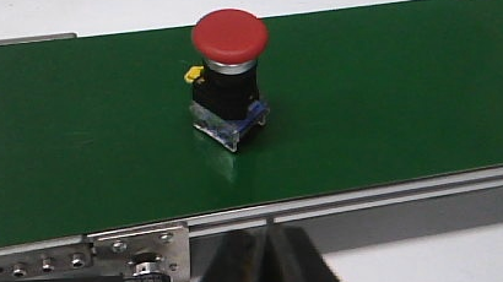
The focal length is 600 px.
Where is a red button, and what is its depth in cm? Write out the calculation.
Pixel: (228, 36)
Endpoints: (193, 36), (268, 36)
Size in the image = 268 - 193 = 75 px
Physical size ~ 3.7 cm
Depth = focal length * physical size / size in the image = 600 * 3.7 / 75 = 29.6 cm
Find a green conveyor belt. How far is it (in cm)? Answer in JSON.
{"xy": [70, 140], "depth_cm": 34.8}
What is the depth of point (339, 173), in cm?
34.2
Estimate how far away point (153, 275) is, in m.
0.324
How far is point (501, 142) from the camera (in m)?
0.360
